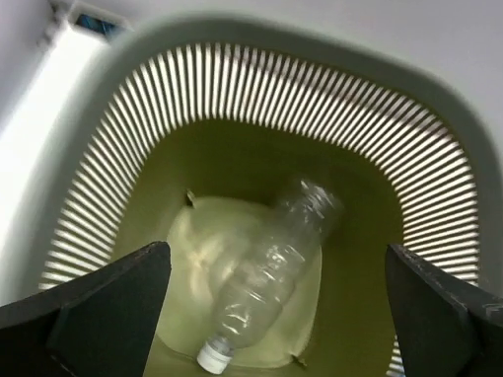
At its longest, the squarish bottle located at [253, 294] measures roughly 0.233 m.
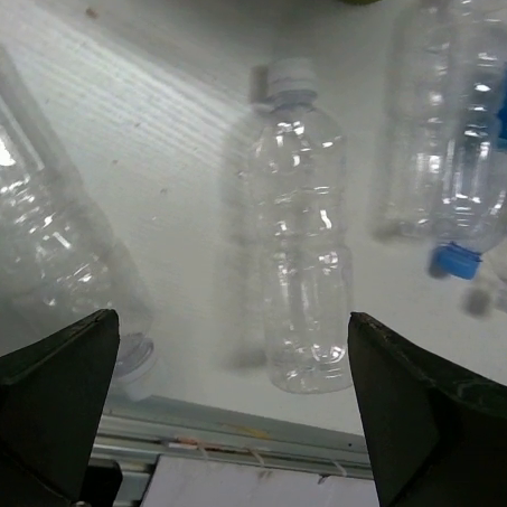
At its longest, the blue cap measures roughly 0.036 m.
